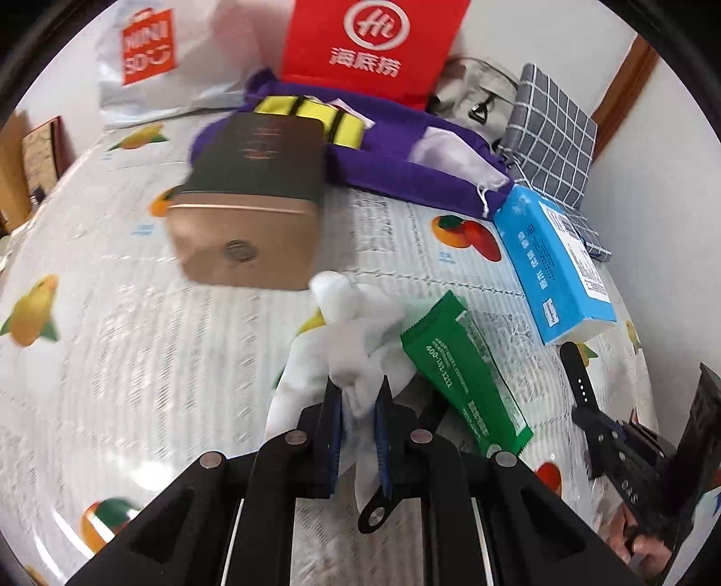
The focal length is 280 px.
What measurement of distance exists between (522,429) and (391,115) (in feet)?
1.35

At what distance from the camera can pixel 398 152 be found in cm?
29.2

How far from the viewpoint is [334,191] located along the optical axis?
224 millimetres

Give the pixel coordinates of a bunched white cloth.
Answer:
(342, 310)

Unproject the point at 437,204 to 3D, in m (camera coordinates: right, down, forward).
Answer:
(0.080, -0.106, 0.249)

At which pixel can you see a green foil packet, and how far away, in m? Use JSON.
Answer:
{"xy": [464, 374], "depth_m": 0.129}

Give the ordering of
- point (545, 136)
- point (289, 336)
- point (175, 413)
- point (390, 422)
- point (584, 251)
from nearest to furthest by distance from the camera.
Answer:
1. point (390, 422)
2. point (175, 413)
3. point (289, 336)
4. point (584, 251)
5. point (545, 136)

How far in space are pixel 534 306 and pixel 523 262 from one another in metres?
0.04

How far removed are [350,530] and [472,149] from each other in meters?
0.42

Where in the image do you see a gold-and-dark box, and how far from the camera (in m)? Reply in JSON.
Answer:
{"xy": [248, 203], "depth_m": 0.111}

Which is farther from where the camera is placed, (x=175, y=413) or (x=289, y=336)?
(x=289, y=336)

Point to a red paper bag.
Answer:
(370, 40)

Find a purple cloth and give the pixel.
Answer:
(397, 153)

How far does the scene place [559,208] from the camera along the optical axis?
244mm

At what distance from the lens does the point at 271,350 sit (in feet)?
0.48

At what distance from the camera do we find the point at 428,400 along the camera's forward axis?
15.1cm

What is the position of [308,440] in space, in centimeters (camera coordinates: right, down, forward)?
(-1.4, 3.8, 7.5)

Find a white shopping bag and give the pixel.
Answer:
(149, 54)

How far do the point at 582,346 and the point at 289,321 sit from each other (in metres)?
0.29

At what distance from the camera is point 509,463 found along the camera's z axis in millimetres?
61

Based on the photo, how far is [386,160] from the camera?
0.21 meters

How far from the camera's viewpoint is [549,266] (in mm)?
199

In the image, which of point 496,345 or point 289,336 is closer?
point 289,336
